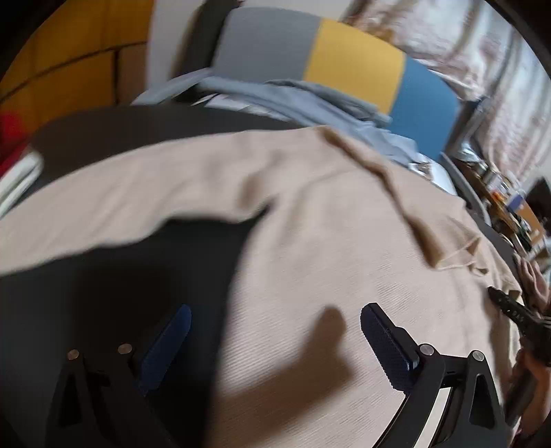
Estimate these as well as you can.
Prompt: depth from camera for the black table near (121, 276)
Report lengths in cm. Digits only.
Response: 11.1

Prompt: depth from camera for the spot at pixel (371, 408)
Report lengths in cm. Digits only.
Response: 8.9

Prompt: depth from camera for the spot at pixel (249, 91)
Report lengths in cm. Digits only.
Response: 54.8

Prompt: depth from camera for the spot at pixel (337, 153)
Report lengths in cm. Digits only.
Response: 24.4

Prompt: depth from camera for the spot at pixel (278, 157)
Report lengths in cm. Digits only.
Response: 20.9

